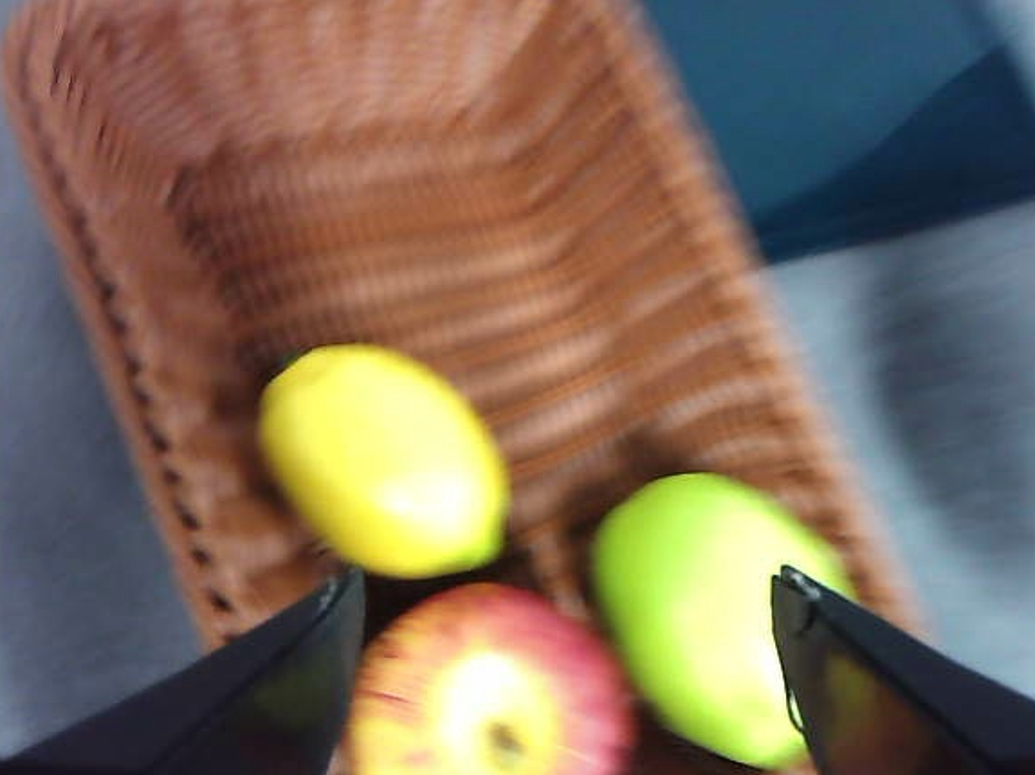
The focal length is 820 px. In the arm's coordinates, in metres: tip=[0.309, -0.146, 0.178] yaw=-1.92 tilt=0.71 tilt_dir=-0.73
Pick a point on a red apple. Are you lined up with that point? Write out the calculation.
Red apple: pixel (491, 720)
Going straight down, the gripper lands at: (464, 650)
Gap right in the picture ~ 0.007 m
Gap up in the picture ~ -0.017 m
Picture right, in the arm's axes = (cos(yaw), sin(yaw)) = (cos(-1.92), sin(-1.92)) = (-0.342, -0.940)
Picture up, in the arm's axes = (-sin(yaw), cos(yaw)) = (0.940, -0.342)
Move = gap right * picture right + gap up * picture up = 0.007 * (-0.342, -0.940) + (-0.017) * (0.940, -0.342) = (-0.018, -0.001) m
Goal = tip + move = (0.309, -0.146) + (-0.018, -0.001) = (0.291, -0.147) m
Distance to move = sqrt((-0.018)**2 + (-0.001)**2) = 0.018 m
Lined up (within 0.02 m)? 0.018 < 0.02, so yes
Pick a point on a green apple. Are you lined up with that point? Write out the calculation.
Green apple: pixel (700, 608)
Going straight down, the gripper lands at: (464, 650)
Gap right in the picture ~ 0.066 m
Gap up in the picture ~ 0.011 m
Picture right, in the arm's axes = (cos(yaw), sin(yaw)) = (cos(-1.92), sin(-1.92)) = (-0.342, -0.940)
Picture up, in the arm's axes = (-sin(yaw), cos(yaw)) = (0.940, -0.342)
Move = gap right * picture right + gap up * picture up = 0.066 * (-0.342, -0.940) + 0.011 * (0.940, -0.342) = (-0.012, -0.066) m
Goal = tip + move = (0.309, -0.146) + (-0.012, -0.066) = (0.297, -0.212) m
Distance to move = sqrt((-0.012)**2 + (-0.066)**2) = 0.067 m
Lined up (within 0.02 m)? 0.067 >= 0.02, so no
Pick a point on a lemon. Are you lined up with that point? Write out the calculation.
Lemon: pixel (383, 460)
Going straight down, the gripper lands at: (464, 650)
Gap right in the picture ~ -0.022 m
Gap up in the picture ~ 0.053 m
Picture right, in the arm's axes = (cos(yaw), sin(yaw)) = (cos(-1.92), sin(-1.92)) = (-0.342, -0.940)
Picture up, in the arm's axes = (-sin(yaw), cos(yaw)) = (0.940, -0.342)
Move = gap right * picture right + gap up * picture up = -0.022 * (-0.342, -0.940) + 0.053 * (0.940, -0.342) = (0.057, 0.003) m
Goal = tip + move = (0.309, -0.146) + (0.057, 0.003) = (0.366, -0.143) m
Distance to move = sqrt(0.057**2 + 0.003**2) = 0.057 m
Lined up (within 0.02 m)? 0.057 >= 0.02, so no
